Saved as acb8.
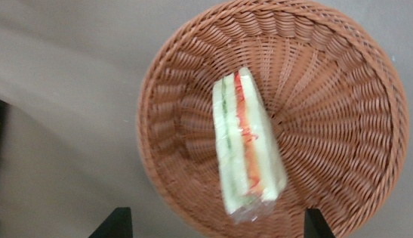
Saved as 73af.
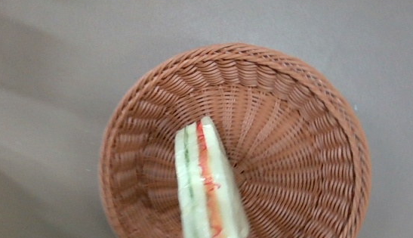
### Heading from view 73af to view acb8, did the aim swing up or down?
down

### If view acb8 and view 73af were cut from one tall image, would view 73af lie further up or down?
up

